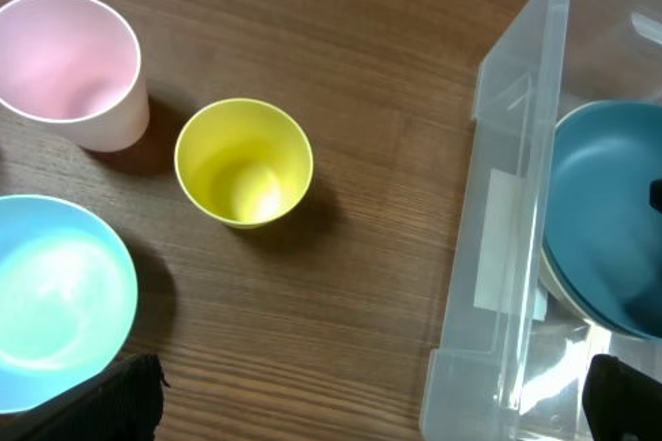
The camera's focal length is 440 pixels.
Does the light blue bowl at column 27, row 301 lie left or right of the jaws? Answer: Hmm, left.
Compute the left/right, up/down and forward/back components of the move to the pink cup at column 61, row 67, in the hand frame. Answer: About 20.4 centimeters to the left, 3.7 centimeters up and 22.7 centimeters forward.
Should you shift left or right to be lined up with the yellow cup at column 244, row 162? Answer: My answer: left.
What is the depth gap between the gripper fingertips and the light blue bowl at column 27, row 301, along the approach direction only? Answer: Around 15.6 centimeters forward.
Forward gap along the tool axis between gripper tips and the yellow cup at column 244, row 162? Answer: 24.1 centimeters.
